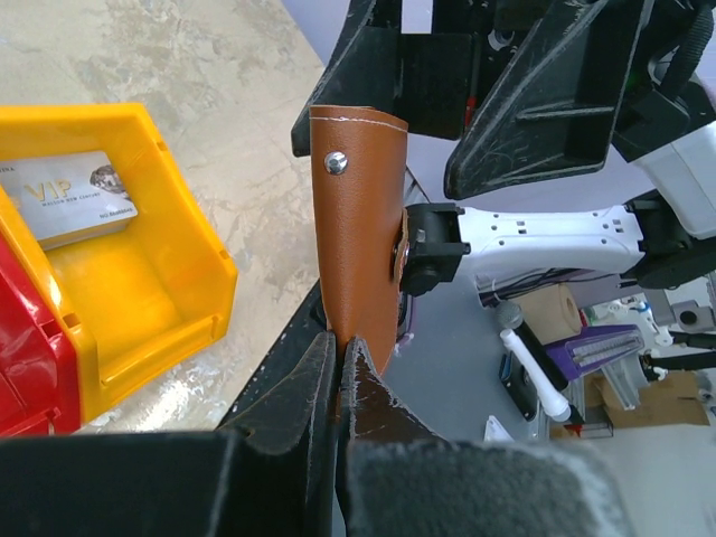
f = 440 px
Query: Estimate how far from the lens the surface at (530, 232) is. Use cm.
Result: 45.6 centimeters
Query: Where along the depth axis is the surface at (255, 27), counting from the camera? Use cm.
Result: 57.4 centimeters
Query: Say whether the surface at (655, 298) is located less than 35 centimeters from the camera that shot this. True or false?
Result: False
Query: The surface at (584, 185): less than 100 centimeters from camera? True or false?
Result: True
Query: The surface at (34, 188) or the surface at (262, 142): which one is nearer the camera?
Result: The surface at (34, 188)
Query: So how far is the surface at (34, 188) from the surface at (530, 232)? Use cm.
Result: 42.6 centimeters
Query: From where this photo was taken, how far away is the surface at (396, 421)? Use cm.
Result: 7.8 centimeters
